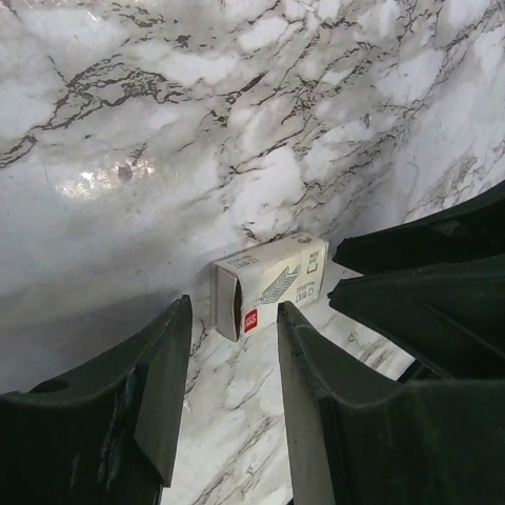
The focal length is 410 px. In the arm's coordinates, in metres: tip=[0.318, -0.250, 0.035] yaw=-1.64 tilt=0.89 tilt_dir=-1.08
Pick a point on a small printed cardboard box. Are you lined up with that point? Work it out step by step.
Small printed cardboard box: pixel (275, 273)
Going straight down, the gripper lands at: (197, 290)
Error right in the image ≈ 0.027 m
Error up in the image ≈ 0.003 m
Image right, in the arm's axes = (cos(yaw), sin(yaw)) = (cos(-1.64), sin(-1.64)) = (-0.069, -0.998)
Image up, in the arm's axes = (-sin(yaw), cos(yaw)) = (0.998, -0.069)
Move = error right · image right + error up · image up = 0.027 · (-0.069, -0.998) + 0.003 · (0.998, -0.069) = (0.001, -0.027) m
New position = tip + move = (0.318, -0.250) + (0.001, -0.027) = (0.319, -0.277) m
Length of the move = √(0.001² + (-0.027)²) = 0.027 m
Lined up (within 0.02 m)? 0.027 ≥ 0.02, so no
